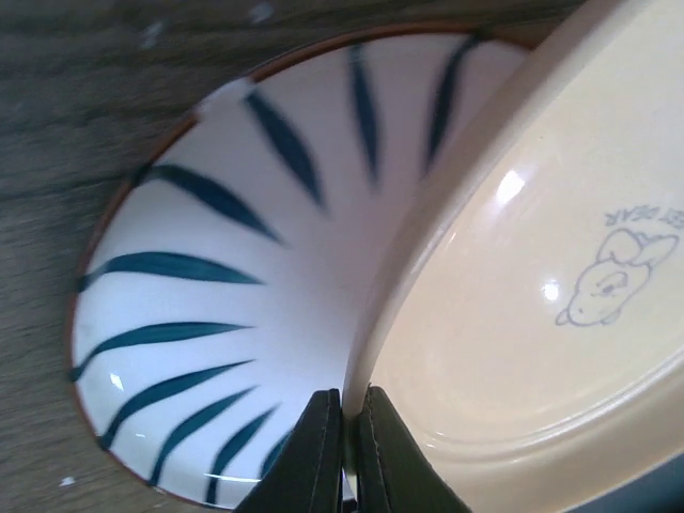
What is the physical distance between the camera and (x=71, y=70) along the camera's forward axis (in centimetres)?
9.5

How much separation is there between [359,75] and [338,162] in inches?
0.96

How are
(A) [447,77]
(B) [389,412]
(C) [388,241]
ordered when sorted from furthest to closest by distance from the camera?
(C) [388,241] → (A) [447,77] → (B) [389,412]

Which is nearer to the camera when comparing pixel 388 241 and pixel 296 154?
pixel 296 154

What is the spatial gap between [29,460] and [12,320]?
0.210ft

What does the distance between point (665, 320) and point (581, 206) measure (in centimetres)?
7.8

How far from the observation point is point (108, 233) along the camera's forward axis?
0.331 ft

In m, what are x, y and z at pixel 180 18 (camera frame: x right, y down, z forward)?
(-0.039, -0.056, 0.097)

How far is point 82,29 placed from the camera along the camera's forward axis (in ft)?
0.301

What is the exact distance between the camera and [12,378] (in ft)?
0.428

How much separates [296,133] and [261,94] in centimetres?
1.5

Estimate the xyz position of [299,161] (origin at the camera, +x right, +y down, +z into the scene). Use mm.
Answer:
(-13, -27, 114)

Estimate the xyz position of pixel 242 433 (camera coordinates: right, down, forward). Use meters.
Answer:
(-0.041, 0.069, 0.166)

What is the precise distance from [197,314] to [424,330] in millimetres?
71

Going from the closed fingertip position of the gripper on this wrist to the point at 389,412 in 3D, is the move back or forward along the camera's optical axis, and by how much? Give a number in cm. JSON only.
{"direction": "back", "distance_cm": 1.7}

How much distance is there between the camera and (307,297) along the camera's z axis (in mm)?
142

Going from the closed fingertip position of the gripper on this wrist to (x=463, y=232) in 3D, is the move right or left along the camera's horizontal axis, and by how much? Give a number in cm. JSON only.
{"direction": "right", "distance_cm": 2.5}

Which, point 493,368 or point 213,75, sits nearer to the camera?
point 213,75

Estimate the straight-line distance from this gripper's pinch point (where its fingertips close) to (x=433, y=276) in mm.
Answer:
37

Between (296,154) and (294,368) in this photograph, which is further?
(294,368)

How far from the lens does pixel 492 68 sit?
0.406ft

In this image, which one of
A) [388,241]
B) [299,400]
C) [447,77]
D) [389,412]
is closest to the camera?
[389,412]

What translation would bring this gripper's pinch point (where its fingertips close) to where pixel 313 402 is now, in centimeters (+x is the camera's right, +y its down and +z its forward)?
(-0.7, -0.7, -1.3)

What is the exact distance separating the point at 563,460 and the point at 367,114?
6.09 inches

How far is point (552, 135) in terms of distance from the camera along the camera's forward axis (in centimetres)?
8.7

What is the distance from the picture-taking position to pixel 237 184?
0.111 meters

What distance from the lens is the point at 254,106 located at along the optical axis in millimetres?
98
